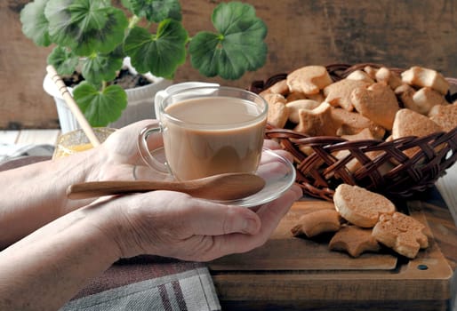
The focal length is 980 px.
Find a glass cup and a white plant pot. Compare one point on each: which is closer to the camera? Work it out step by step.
Glass cup: pixel (207, 132), depth ≈ 76.6 cm
White plant pot: pixel (127, 116), depth ≈ 111.3 cm
Compare the depths: 76.6 < 111.3
Answer: glass cup
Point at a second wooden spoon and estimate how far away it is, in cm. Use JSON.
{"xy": [189, 187], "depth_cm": 77.1}
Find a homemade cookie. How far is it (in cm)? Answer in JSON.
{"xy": [361, 205], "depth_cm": 87.0}
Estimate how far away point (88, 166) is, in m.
0.87
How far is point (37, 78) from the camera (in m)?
1.24
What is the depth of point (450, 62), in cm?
122.3
